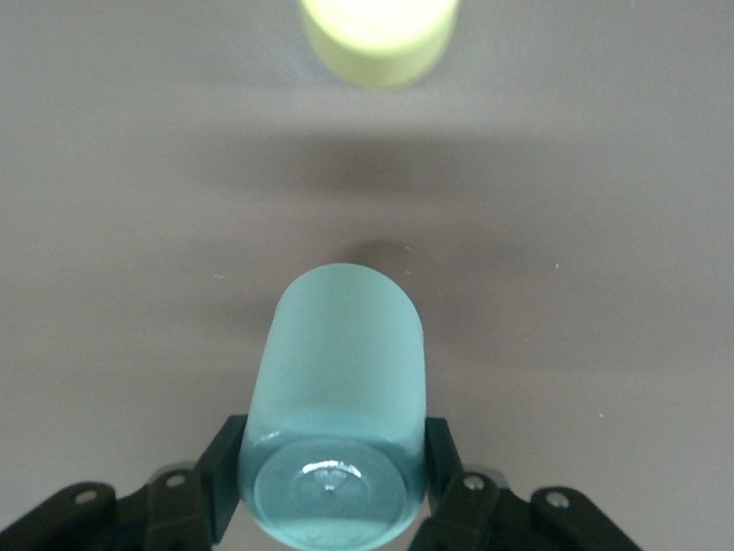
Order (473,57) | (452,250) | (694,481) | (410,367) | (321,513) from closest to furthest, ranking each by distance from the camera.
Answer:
(321,513)
(410,367)
(473,57)
(452,250)
(694,481)

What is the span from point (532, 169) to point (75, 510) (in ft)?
0.794

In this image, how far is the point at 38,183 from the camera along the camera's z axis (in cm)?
25.3

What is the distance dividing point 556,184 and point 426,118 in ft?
0.270

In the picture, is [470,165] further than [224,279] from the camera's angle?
No

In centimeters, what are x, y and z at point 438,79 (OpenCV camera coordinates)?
(3.6, -10.3, 23.0)

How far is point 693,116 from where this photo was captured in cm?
23.4

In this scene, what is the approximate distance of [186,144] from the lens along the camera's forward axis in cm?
24.4

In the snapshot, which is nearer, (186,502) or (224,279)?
(186,502)

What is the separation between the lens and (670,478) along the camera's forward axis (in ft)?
1.056

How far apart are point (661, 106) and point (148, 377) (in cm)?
34.9

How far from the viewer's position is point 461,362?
0.290 metres

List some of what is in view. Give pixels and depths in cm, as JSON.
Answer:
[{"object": "green cup", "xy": [338, 380], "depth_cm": 13.5}, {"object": "yellow cup", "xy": [379, 35], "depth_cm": 15.2}]

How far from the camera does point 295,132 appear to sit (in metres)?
0.241

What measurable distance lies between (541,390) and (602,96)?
183 millimetres

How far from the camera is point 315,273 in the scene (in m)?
0.194

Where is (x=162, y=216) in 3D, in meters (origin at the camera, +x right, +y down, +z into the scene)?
(-0.122, -0.036, 0.259)

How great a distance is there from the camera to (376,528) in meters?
0.133
